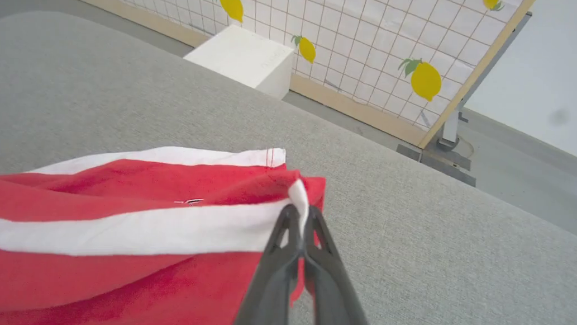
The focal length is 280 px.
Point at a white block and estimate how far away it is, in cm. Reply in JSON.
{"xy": [245, 57], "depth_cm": 75.3}
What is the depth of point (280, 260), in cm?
7.9
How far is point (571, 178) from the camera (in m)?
0.853
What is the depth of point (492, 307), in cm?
23.5
